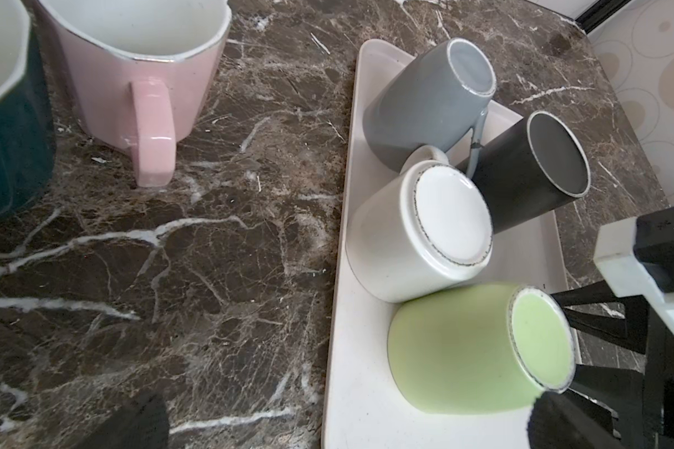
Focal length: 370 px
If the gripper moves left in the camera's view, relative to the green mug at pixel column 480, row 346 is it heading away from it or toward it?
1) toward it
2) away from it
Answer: 2) away from it
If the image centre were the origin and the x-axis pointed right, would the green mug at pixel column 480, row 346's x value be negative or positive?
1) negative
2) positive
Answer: 2) positive
